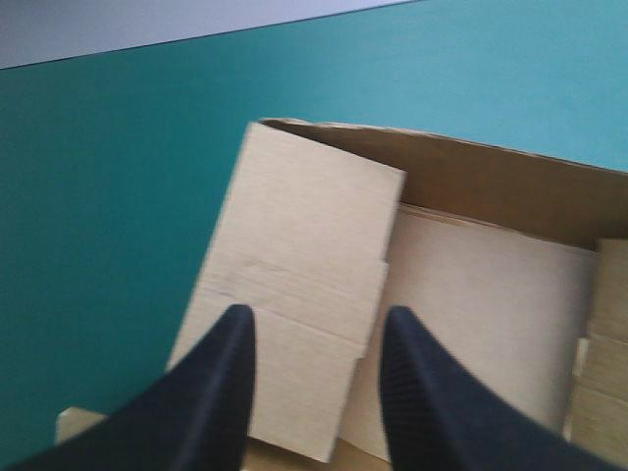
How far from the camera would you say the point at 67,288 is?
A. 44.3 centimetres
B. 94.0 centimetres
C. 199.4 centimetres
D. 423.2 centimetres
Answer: A
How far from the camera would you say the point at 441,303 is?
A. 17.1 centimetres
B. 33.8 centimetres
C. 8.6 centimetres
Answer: B
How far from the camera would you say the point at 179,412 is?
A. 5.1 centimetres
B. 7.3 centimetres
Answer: B
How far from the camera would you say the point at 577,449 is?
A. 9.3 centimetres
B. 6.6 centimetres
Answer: B
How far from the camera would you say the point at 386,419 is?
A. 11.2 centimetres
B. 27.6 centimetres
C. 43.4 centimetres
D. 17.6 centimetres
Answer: A
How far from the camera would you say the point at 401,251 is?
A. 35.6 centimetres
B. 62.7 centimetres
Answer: A
